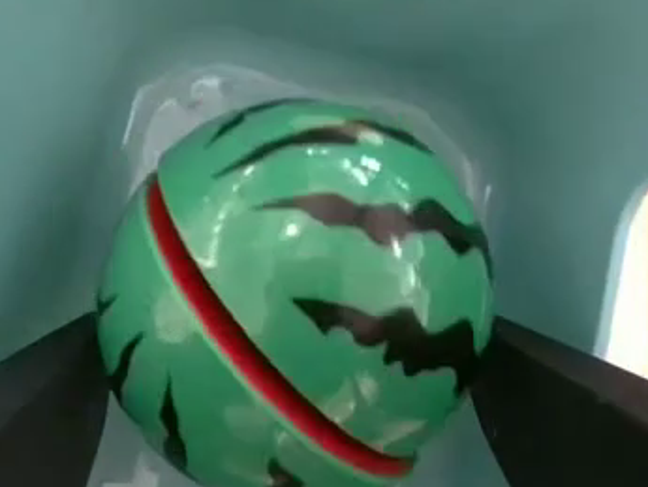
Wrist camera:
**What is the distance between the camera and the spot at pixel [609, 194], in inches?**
Roughly 4.2 inches.

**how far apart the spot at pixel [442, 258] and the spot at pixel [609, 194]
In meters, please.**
Roughly 0.041 meters.

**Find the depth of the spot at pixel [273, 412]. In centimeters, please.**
Roughly 7.6 centimeters.

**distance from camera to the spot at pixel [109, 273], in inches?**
Roughly 3.3 inches.

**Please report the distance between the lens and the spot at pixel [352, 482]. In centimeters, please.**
Roughly 8.2 centimeters.

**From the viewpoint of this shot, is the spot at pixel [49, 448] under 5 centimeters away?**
No.

